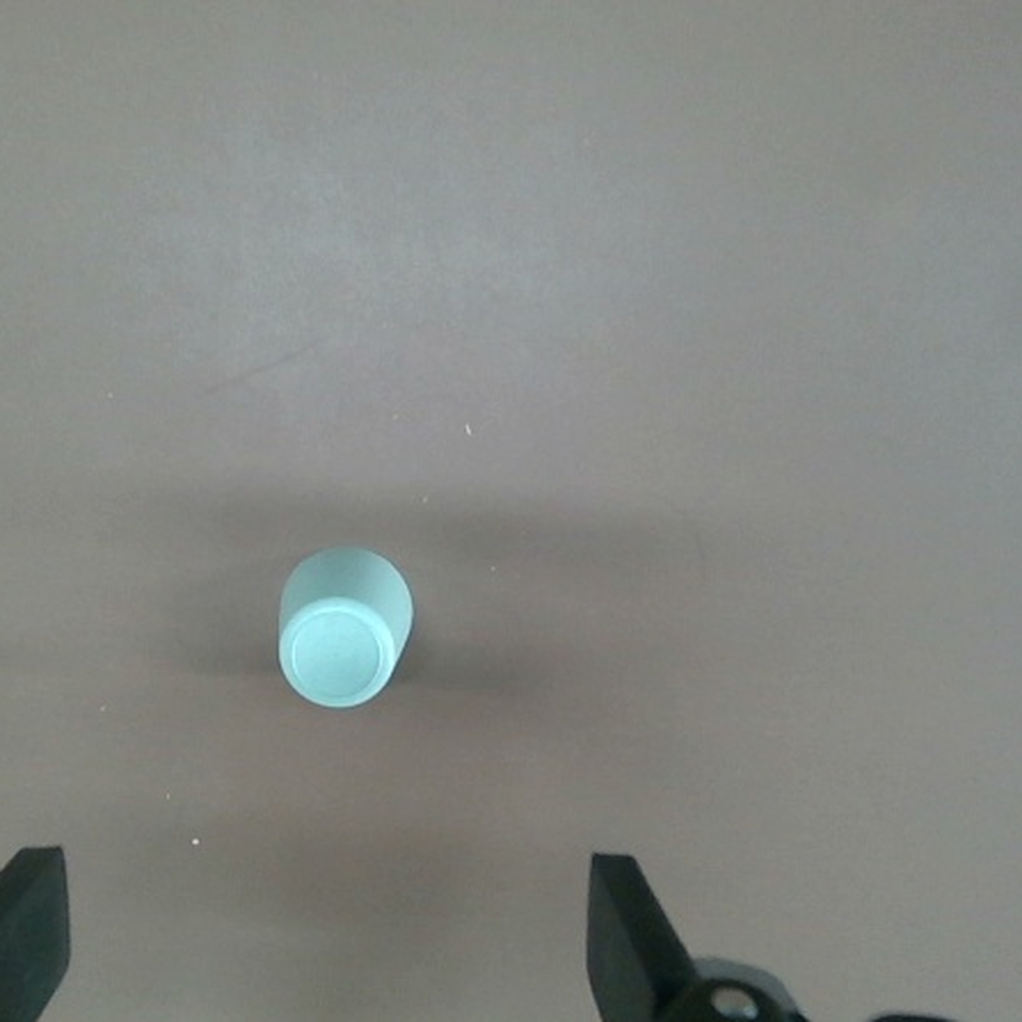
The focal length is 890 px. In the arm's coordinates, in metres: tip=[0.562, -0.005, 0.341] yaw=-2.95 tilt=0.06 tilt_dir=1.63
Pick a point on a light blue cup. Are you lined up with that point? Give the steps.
Light blue cup: at (348, 600)
Spot straight below the gripper: (376, 552)
Offset right in the image ≈ -0.012 m
Offset up in the image ≈ -0.011 m
Image right, in the arm's axes = (cos(yaw), sin(yaw)) = (cos(-2.95), sin(-2.95)) = (-0.982, -0.190)
Image up, in the arm's axes = (-sin(yaw), cos(yaw)) = (0.190, -0.982)
Move = offset right × image right + offset up × image up = -0.012 × (-0.982, -0.190) + (-0.011) × (0.190, -0.982) = (0.010, 0.013) m
Goal = tip + move = (0.562, -0.005) + (0.010, 0.013) = (0.572, 0.008) m
Length of the move = √(0.010² + 0.013²) = 0.016 m
Lined up (within 0.02 m)? 0.016 < 0.02, so yes
